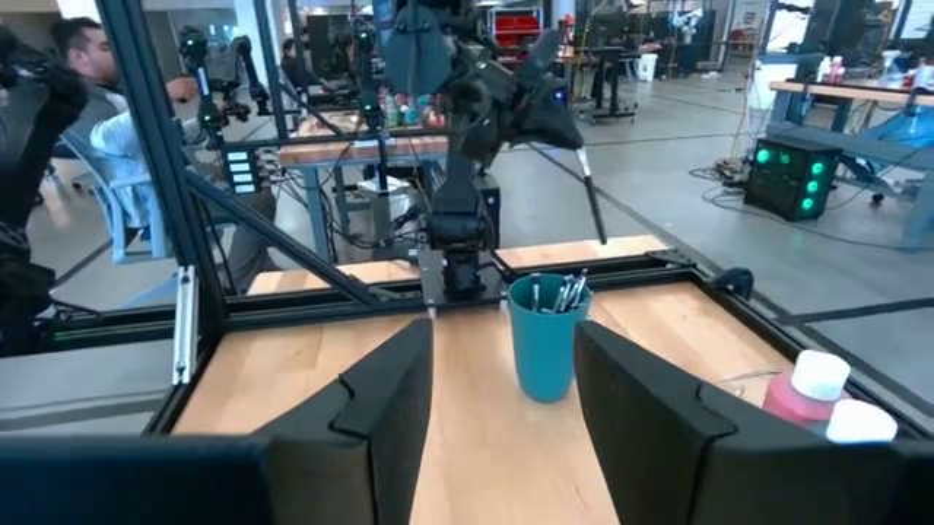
how much do i slide the jaws over and up or down so they're lined up on the red bottle at [806, 393]
In m, please. Answer: 0.217 right, 0.138 down
How distant is the teal cup from the gripper fingertips, in m? Answer: 0.370
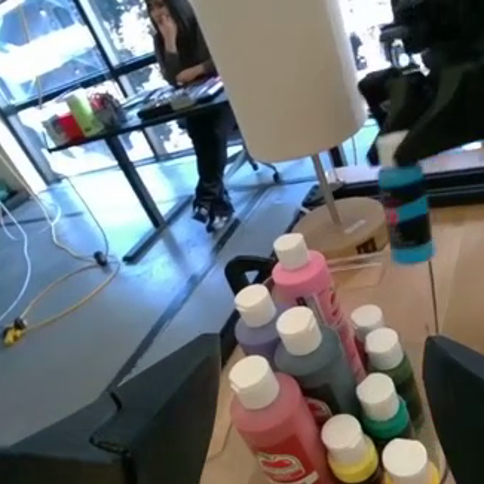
how much do i slide the jaws over and up or down so they're lined up on the white cap at [253, 380]
In m, please. Answer: 0.025 left, 0.110 down
How distant is the pink bottle at [273, 420] from the gripper fingertips, in m? Answer: 0.209
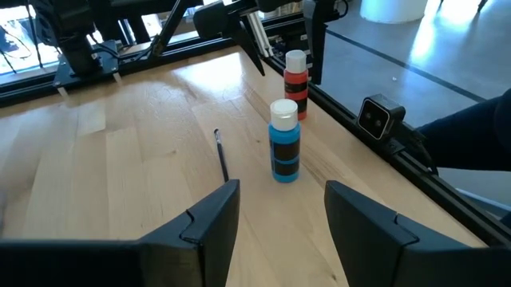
how much do i slide the jaws over and up or down so they're lined up on the red bottle at [297, 72]
In m, please. Answer: 0.042 right, 0.030 up
How distant is the blue paint bottle at [284, 124] from the gripper fingertips, in m? Answer: 0.152
